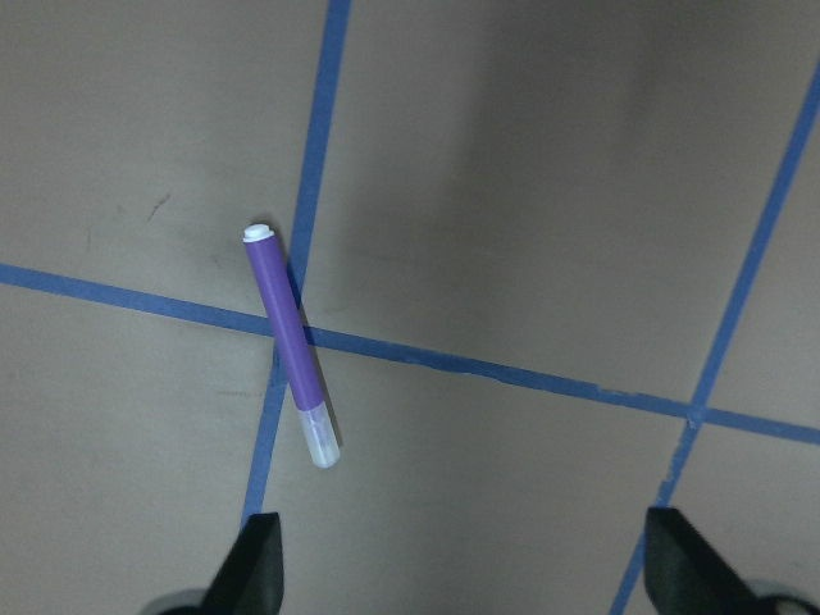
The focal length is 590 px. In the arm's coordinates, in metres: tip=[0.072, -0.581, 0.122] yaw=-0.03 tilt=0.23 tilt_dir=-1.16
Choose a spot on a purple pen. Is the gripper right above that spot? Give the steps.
Purple pen: at (263, 250)
Spot straight below the gripper: (407, 321)
Gap right in the picture: about -0.070 m
Gap up in the picture: about 0.043 m
Picture right, in the arm's axes = (cos(yaw), sin(yaw)) = (cos(-0.03), sin(-0.03)) = (1.000, -0.030)
Picture up, in the arm's axes = (-sin(yaw), cos(yaw)) = (0.030, 1.000)
Move = gap right * picture right + gap up * picture up = -0.070 * (1.000, -0.030) + 0.043 * (0.030, 1.000) = (-0.069, 0.045) m
New position = tip + move = (0.072, -0.581) + (-0.069, 0.045) = (0.003, -0.536) m
Length of the move = sqrt((-0.069)^2 + 0.045^2) = 0.082 m
Lined up (within 0.02 m)? 0.082 >= 0.02, so no
